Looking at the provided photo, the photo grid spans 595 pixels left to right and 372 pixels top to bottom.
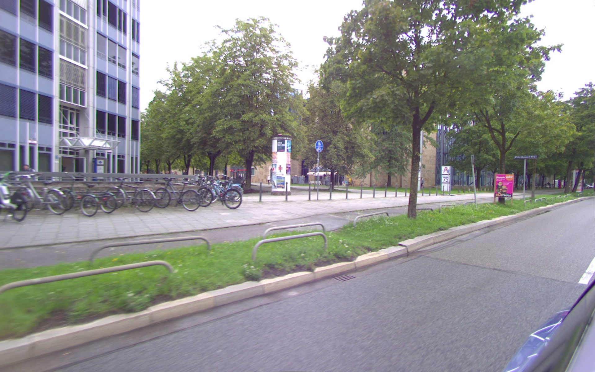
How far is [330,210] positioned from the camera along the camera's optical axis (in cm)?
1182

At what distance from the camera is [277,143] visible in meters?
21.7

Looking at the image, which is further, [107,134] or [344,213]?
[107,134]

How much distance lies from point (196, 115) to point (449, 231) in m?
21.3

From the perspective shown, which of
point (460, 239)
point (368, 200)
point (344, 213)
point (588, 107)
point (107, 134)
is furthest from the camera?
point (588, 107)

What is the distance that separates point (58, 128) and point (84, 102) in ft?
9.11

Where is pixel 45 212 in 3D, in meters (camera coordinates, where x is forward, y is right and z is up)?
(8.78, -7.09, -0.82)

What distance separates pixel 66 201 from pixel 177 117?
22779mm

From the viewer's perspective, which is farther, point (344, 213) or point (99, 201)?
point (344, 213)

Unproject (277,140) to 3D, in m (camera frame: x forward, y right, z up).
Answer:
(21.72, -1.11, 2.82)

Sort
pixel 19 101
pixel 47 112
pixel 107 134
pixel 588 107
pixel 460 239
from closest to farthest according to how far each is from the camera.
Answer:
pixel 460 239
pixel 19 101
pixel 47 112
pixel 107 134
pixel 588 107

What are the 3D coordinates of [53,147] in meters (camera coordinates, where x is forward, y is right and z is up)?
(21.84, -17.06, 2.38)

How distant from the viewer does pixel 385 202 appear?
628 inches

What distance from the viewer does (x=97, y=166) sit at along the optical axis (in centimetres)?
2494

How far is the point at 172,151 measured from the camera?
37.2 meters

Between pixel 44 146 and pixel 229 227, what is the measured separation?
67.8 feet

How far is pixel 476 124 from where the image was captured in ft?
122

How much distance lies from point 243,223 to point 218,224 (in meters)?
0.73

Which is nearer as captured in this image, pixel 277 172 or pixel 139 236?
pixel 139 236

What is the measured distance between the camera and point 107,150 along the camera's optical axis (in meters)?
26.7

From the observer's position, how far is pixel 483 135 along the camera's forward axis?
3927cm

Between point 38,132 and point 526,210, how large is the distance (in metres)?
29.7

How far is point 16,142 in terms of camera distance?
19393 millimetres
